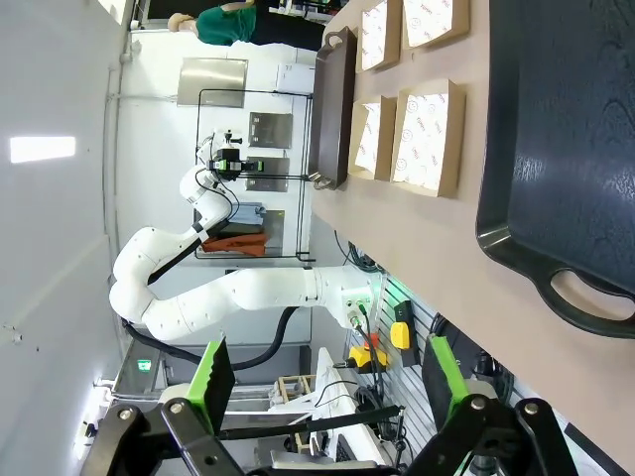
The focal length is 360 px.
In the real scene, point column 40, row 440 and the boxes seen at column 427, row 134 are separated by 3.0 m, point to point.
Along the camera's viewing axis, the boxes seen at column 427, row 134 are 0.4 m out.
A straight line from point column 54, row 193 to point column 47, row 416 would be 1.8 m long.
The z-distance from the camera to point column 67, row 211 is 2.6 m.
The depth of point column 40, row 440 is 1.8 m.
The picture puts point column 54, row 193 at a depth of 2.4 m.
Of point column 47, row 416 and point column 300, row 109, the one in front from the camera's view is point column 47, row 416.
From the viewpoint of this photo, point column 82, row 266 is 3.0 m away.
